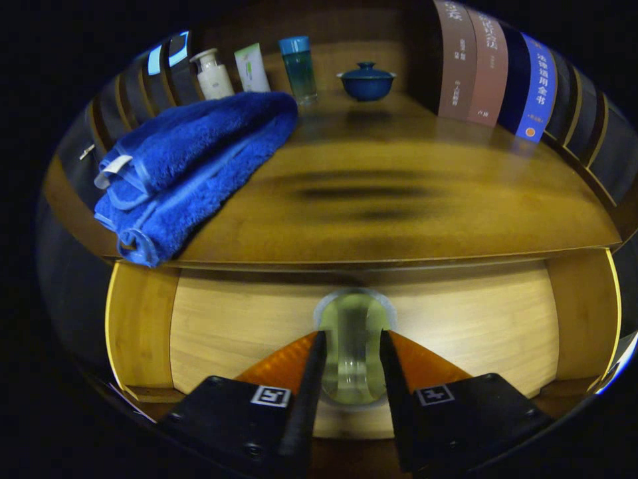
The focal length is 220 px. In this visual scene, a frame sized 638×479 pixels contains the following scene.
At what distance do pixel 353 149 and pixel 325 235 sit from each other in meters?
0.088

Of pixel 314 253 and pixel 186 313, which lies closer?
pixel 314 253

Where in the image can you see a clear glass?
(353, 346)

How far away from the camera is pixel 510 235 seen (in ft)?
0.266

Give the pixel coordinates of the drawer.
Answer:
(222, 326)

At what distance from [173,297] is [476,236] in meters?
0.326

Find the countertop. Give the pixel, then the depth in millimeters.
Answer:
(388, 193), 113 millimeters

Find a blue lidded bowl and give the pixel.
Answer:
(366, 82)

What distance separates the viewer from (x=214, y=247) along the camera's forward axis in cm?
11.3

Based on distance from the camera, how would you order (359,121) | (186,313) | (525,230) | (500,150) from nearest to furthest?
(525,230)
(500,150)
(359,121)
(186,313)

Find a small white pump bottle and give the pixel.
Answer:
(213, 75)

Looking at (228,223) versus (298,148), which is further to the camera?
(298,148)

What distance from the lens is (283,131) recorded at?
0.542 ft

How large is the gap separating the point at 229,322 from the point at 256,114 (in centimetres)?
22.3

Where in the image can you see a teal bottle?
[298,68]

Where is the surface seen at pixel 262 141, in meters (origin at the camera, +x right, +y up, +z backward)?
(-0.047, 0.087, -0.150)

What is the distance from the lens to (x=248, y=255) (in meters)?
0.106

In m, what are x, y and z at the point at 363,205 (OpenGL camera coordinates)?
(0.023, 0.020, -0.111)

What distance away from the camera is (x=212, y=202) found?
12.3cm

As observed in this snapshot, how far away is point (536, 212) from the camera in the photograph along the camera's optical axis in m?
0.084

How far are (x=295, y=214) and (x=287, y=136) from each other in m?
0.107

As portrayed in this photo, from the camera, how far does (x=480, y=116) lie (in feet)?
0.492

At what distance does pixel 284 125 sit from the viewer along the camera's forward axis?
164 mm
